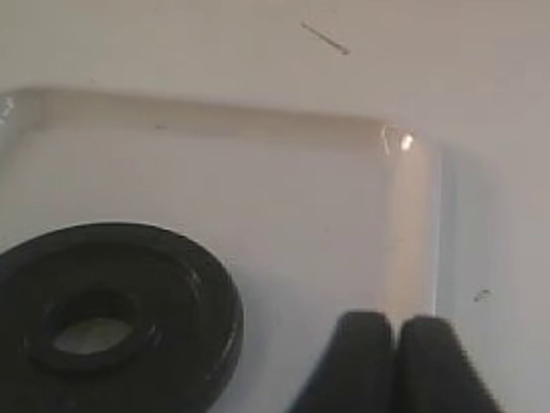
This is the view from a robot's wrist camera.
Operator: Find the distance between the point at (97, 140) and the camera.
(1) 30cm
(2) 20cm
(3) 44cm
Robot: (3)
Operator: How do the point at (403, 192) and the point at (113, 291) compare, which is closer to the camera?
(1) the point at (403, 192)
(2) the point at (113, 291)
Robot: (2)
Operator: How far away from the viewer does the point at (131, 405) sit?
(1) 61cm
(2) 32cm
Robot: (2)
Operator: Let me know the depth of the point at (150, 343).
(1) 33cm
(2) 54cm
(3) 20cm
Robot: (1)
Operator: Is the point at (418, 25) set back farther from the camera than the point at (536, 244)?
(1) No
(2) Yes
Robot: (2)
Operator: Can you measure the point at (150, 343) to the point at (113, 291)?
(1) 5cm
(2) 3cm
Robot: (2)
